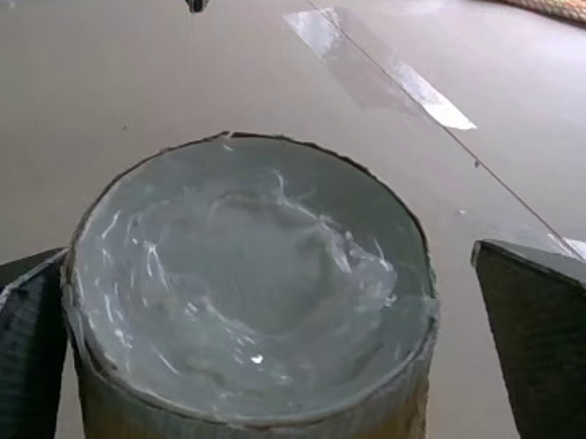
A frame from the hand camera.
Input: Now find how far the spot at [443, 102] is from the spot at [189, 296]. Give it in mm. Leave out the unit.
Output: 368
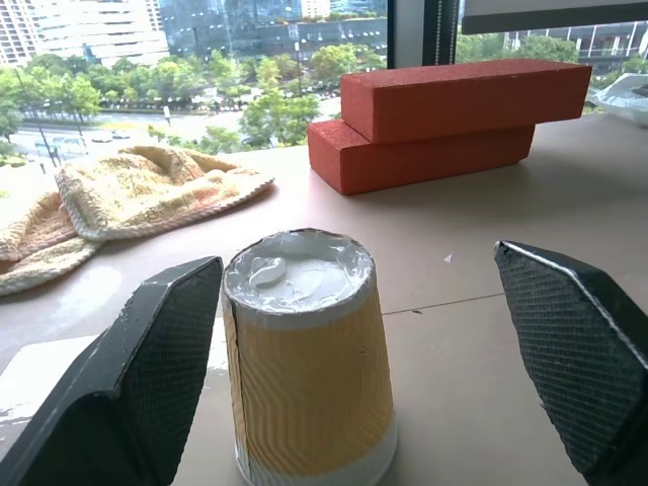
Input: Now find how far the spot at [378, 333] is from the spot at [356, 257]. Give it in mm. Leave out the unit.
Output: 27
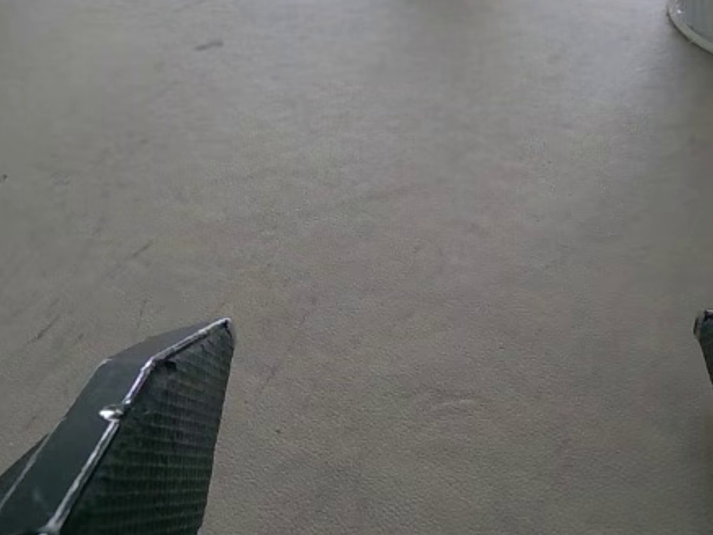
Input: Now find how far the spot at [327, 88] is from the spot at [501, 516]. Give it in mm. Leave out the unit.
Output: 130
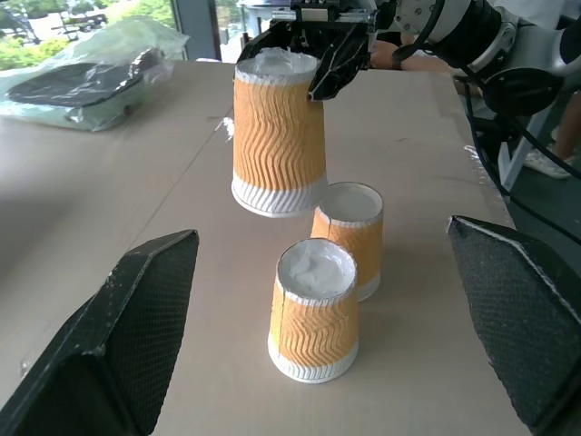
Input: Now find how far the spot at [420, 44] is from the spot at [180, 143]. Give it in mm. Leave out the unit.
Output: 350
